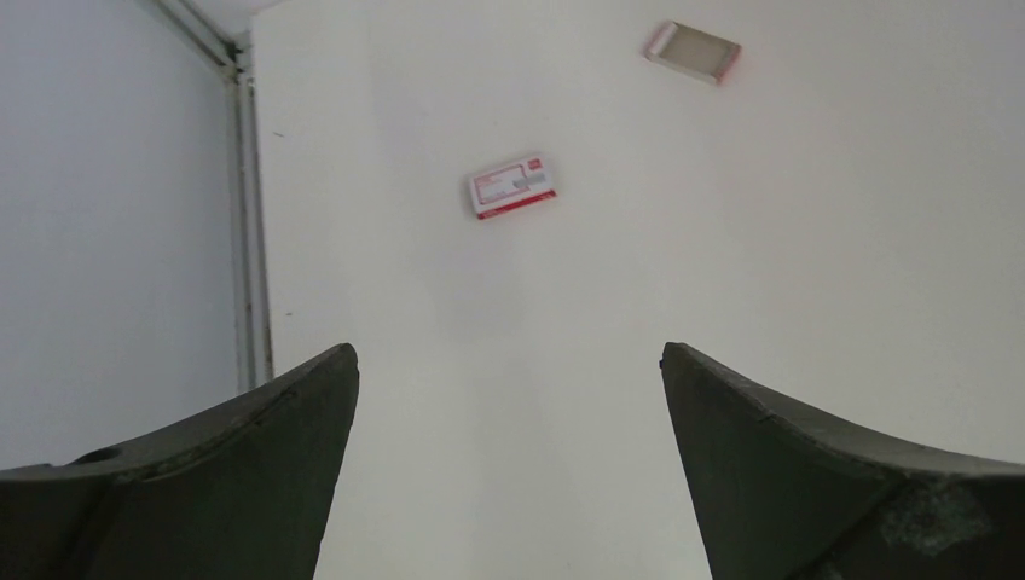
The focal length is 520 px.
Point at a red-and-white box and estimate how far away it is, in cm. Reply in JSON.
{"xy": [514, 186], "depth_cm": 43.3}
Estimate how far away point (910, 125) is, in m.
0.392
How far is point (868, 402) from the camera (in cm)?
34.4
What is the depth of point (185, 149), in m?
0.510
